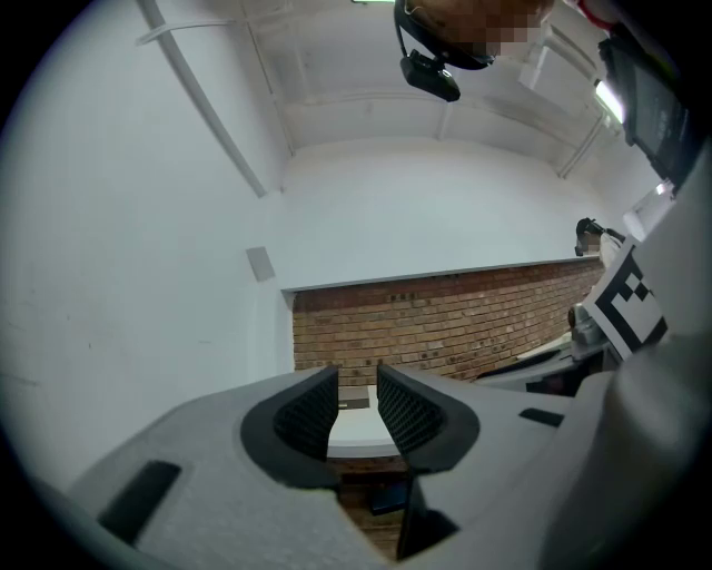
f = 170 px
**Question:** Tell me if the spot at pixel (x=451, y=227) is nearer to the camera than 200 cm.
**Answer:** Yep.

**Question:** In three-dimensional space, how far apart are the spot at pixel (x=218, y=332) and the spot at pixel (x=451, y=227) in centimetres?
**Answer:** 157.0

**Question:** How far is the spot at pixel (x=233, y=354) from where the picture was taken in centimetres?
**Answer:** 72.2

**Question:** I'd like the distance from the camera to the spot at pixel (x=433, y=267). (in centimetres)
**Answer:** 102.6

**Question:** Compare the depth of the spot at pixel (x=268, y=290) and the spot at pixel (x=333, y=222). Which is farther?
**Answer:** spot at pixel (x=333, y=222)

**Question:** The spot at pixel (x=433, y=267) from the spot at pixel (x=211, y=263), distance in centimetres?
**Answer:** 126.5

